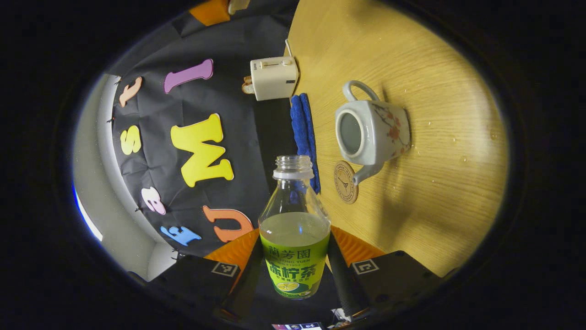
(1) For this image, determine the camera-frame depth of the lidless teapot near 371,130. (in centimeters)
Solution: The lidless teapot near 371,130 lies at roughly 9.4 cm from the camera.
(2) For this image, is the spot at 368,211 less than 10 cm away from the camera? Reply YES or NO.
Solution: NO.
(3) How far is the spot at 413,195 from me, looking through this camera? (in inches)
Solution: In camera coordinates, the spot at 413,195 has a depth of 4.8 in.
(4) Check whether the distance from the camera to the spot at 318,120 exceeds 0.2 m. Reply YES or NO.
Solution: YES.
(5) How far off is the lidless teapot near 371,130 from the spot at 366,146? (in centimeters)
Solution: The distance separating the spot at 366,146 and the lidless teapot near 371,130 is roughly 1.5 cm.
